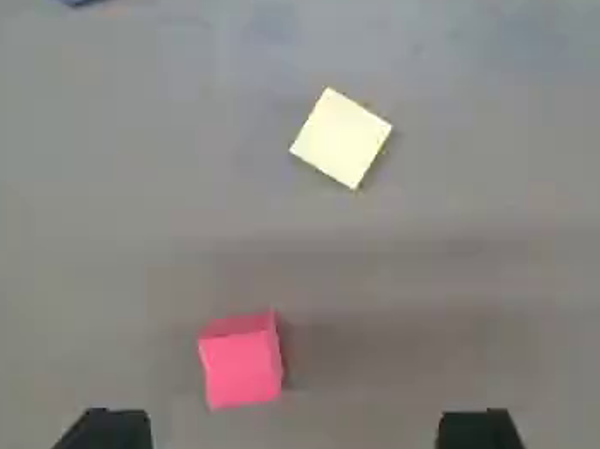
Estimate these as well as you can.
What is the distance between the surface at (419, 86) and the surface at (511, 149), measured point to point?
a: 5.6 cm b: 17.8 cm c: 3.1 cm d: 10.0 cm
d
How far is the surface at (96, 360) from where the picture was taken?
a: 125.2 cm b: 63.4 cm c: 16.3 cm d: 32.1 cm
b
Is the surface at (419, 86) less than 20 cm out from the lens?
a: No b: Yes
a
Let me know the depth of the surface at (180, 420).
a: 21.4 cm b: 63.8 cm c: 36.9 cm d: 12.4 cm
b
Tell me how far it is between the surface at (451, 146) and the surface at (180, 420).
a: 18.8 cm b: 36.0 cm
b
